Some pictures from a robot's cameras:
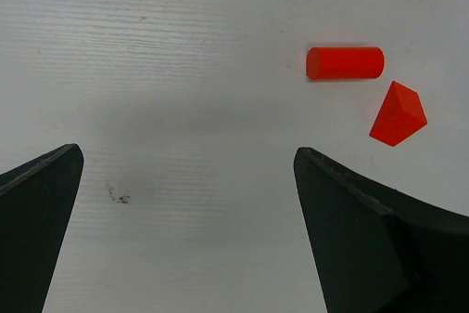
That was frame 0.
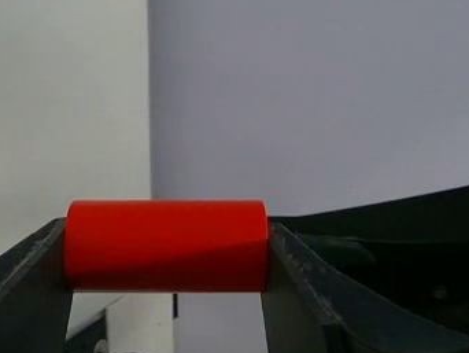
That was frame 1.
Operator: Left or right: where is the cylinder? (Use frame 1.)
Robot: Left.
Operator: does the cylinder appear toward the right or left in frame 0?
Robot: Right.
